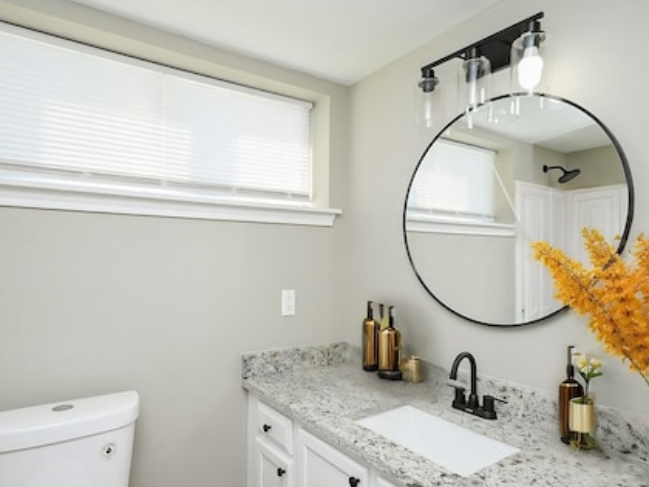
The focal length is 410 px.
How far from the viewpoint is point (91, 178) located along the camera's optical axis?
1622 millimetres

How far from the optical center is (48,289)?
140cm

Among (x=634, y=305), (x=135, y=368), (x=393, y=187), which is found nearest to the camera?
(x=634, y=305)

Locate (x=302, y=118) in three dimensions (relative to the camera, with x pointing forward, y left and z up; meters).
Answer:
(2.25, 0.13, 0.66)

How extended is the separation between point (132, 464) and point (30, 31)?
1.71m

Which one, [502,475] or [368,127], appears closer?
[502,475]

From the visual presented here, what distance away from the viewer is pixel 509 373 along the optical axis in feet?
4.97

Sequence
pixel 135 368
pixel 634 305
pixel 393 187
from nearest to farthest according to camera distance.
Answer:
pixel 634 305, pixel 135 368, pixel 393 187

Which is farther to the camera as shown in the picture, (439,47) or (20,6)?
(439,47)

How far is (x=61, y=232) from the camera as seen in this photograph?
1439 mm

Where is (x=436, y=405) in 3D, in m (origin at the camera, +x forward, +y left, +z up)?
(1.54, -0.41, -0.60)

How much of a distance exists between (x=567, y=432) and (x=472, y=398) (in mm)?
316

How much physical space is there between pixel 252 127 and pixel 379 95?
63 cm

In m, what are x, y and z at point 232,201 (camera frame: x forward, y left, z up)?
(1.80, 0.41, 0.18)

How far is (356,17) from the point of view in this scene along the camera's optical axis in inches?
66.0

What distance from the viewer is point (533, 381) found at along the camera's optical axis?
1.45 m

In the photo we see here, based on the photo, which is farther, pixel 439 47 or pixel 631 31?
pixel 439 47

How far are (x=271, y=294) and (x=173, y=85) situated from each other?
3.40 feet

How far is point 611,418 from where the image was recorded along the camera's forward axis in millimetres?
1240

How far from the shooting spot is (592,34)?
4.54ft

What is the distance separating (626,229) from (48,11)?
2.02 meters

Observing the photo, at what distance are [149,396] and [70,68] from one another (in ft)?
4.40

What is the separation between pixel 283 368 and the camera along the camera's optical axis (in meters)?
1.93
